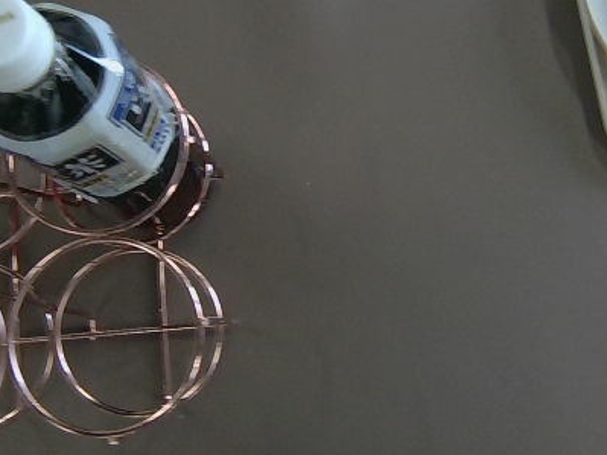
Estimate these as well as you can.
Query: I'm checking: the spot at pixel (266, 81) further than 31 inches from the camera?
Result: no
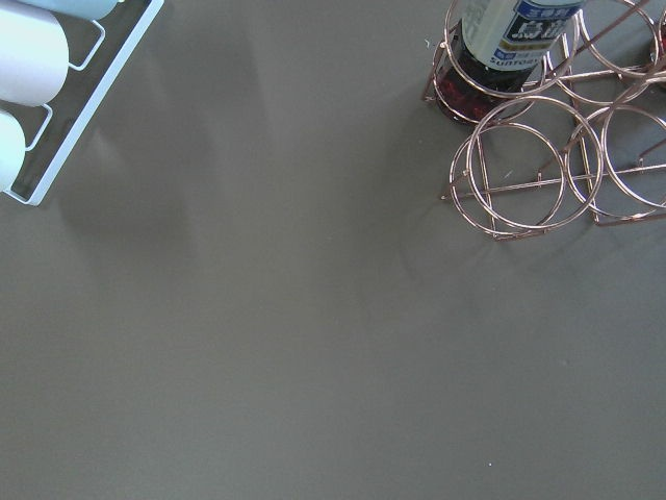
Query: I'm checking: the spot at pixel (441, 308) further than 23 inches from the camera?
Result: no
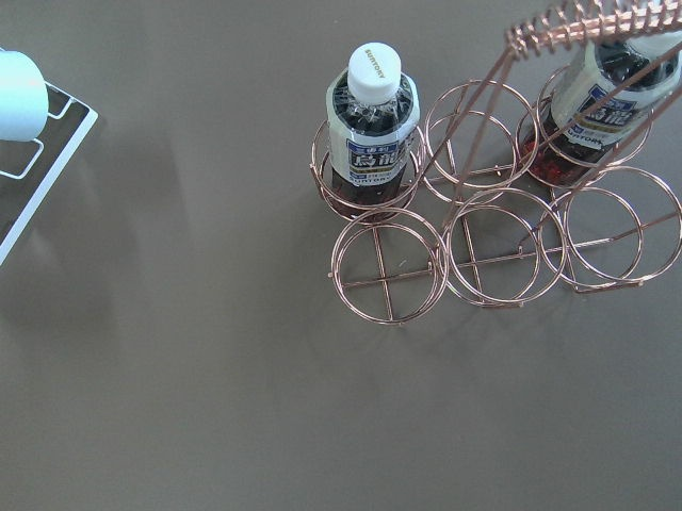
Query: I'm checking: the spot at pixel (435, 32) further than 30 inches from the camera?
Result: no
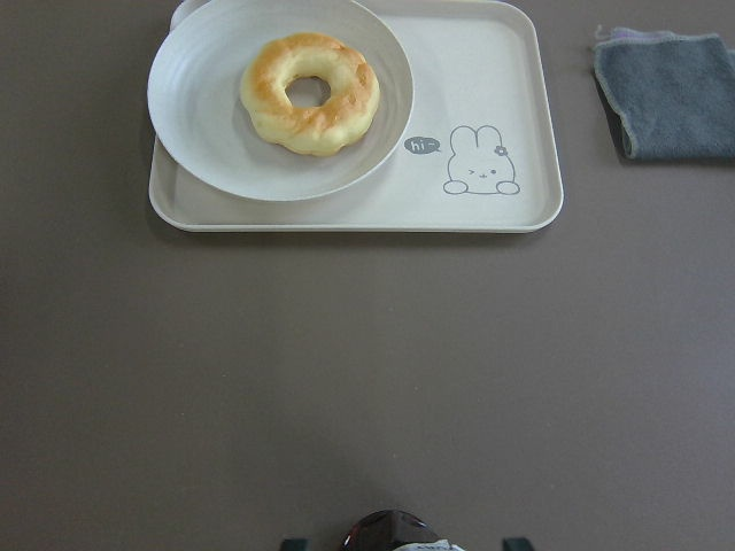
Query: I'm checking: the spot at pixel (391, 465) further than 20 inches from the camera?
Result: no
